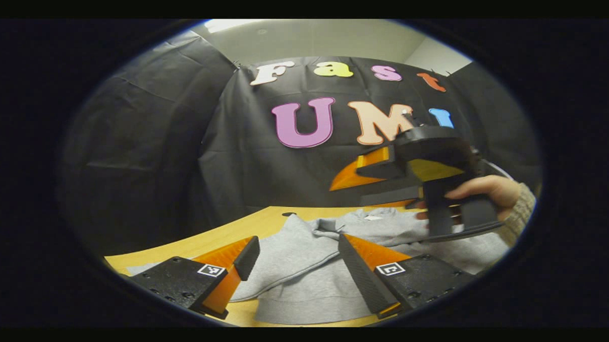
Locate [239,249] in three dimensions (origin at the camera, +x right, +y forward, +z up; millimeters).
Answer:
(-53, 110, -73)

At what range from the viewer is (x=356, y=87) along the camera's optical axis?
0.743m

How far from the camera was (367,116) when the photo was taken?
26.73 inches

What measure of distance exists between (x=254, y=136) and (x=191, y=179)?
0.404 metres

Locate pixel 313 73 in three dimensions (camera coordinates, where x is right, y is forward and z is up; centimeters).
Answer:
(5.3, 76.2, 63.4)

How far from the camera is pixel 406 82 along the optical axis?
0.688 meters

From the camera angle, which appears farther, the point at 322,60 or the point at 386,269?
the point at 322,60

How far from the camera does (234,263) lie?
8.6cm

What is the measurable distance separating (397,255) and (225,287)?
120 millimetres

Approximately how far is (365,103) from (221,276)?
0.843 meters

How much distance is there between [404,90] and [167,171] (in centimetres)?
128.1

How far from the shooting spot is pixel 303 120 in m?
0.738

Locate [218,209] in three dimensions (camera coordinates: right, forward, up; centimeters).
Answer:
(-44.2, 72.1, -22.0)

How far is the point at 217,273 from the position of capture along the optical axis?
0.063 metres

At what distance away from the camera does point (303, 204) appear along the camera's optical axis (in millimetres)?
744

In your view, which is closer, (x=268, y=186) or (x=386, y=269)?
(x=386, y=269)

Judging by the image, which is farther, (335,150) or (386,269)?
(335,150)

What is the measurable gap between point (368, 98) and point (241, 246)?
881 mm

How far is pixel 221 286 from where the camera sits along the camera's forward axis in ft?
0.192

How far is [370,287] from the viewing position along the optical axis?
0.064 metres

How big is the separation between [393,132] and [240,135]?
74.8 cm
